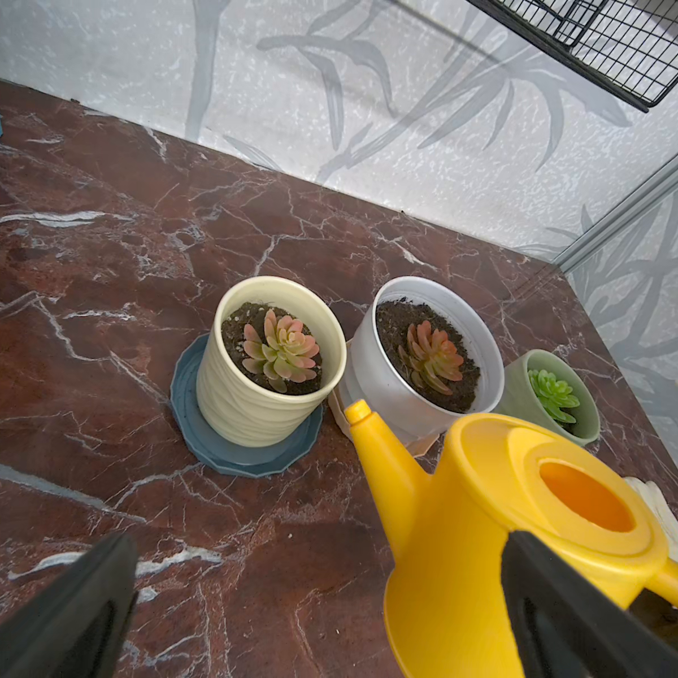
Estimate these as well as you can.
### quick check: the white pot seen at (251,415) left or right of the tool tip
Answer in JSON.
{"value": "left"}

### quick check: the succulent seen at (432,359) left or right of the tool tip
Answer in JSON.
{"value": "right"}

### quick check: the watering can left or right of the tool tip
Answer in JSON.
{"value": "right"}

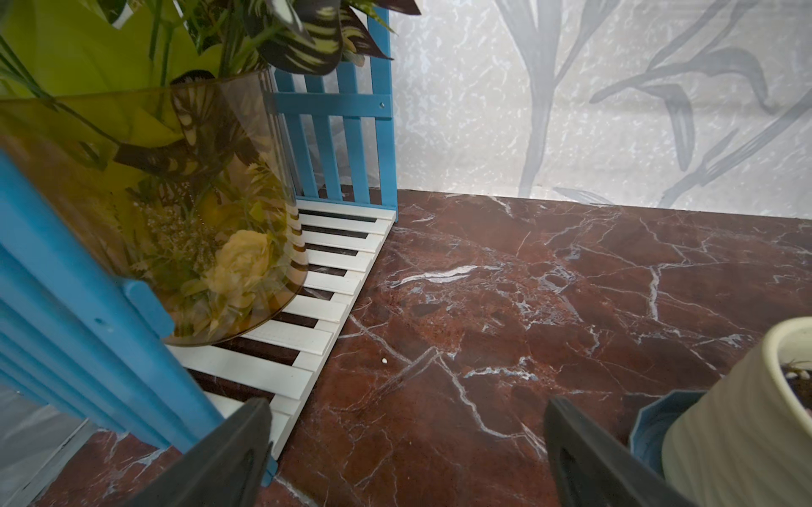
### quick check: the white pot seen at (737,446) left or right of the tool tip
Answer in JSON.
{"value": "right"}

